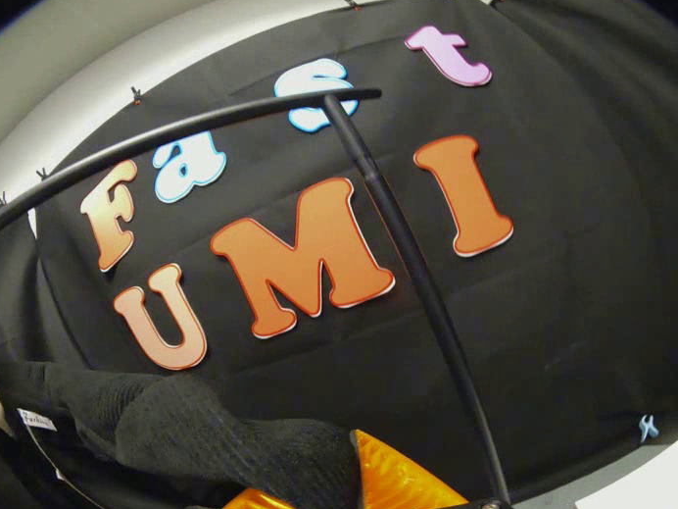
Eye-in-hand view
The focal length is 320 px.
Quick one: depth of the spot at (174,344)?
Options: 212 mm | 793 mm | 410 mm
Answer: 793 mm
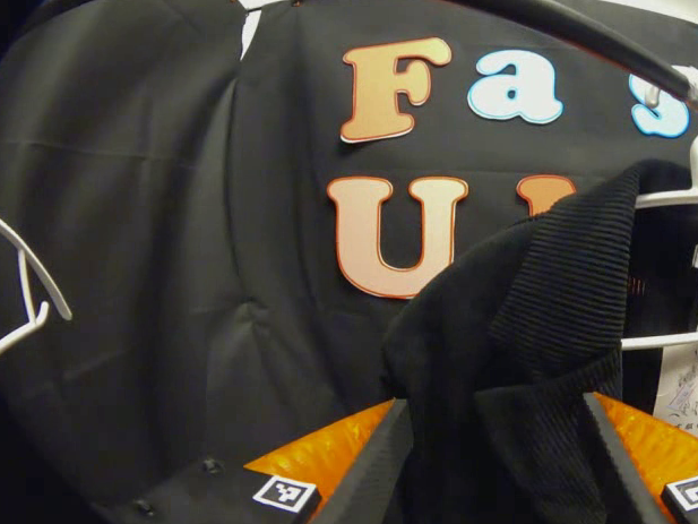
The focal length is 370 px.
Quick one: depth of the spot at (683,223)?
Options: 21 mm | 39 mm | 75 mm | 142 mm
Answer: 142 mm
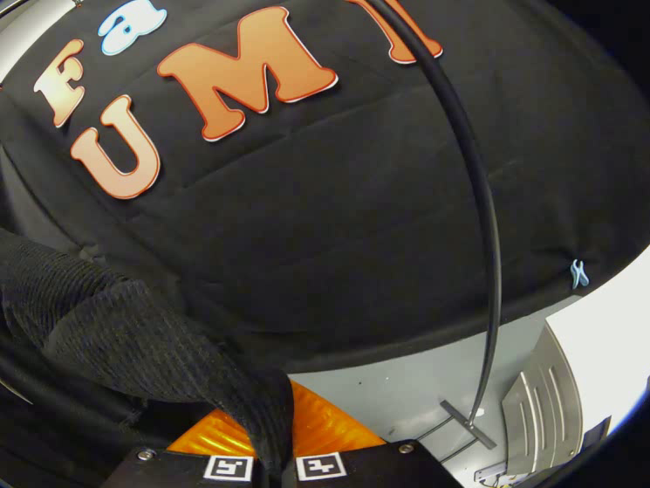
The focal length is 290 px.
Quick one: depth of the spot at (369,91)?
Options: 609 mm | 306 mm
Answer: 609 mm
